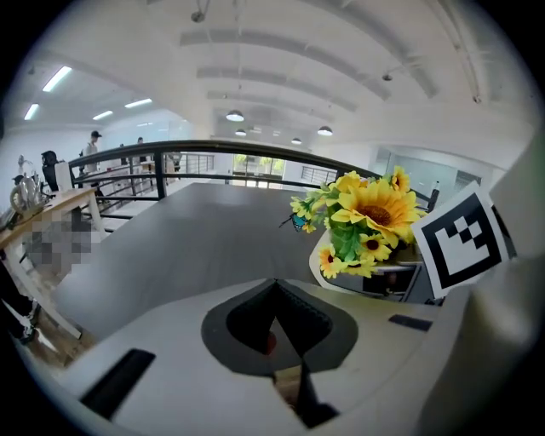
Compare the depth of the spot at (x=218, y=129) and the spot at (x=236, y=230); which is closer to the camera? The spot at (x=236, y=230).
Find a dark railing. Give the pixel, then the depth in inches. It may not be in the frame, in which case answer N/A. (x=214, y=149), 28.6 inches
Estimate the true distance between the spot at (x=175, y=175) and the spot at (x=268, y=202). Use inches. 29.5 inches.
